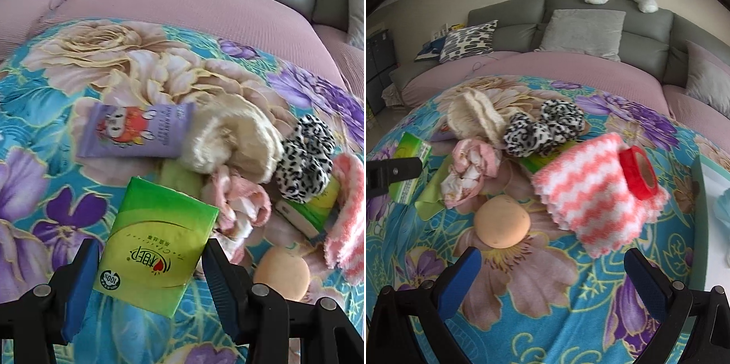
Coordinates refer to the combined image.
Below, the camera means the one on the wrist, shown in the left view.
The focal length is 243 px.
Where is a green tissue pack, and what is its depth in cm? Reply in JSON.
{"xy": [158, 243], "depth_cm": 11.4}
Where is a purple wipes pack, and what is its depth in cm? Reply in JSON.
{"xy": [134, 128], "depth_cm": 20.7}
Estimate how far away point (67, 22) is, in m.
0.388
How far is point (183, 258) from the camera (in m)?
0.113
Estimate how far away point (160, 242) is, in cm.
11.4
